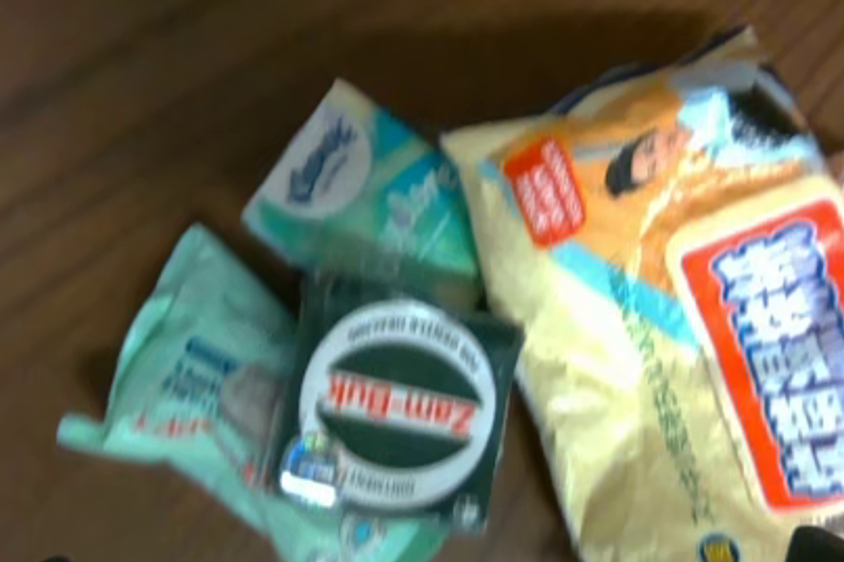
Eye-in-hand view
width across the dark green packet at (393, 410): 0.062 m
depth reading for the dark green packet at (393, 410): 0.187 m
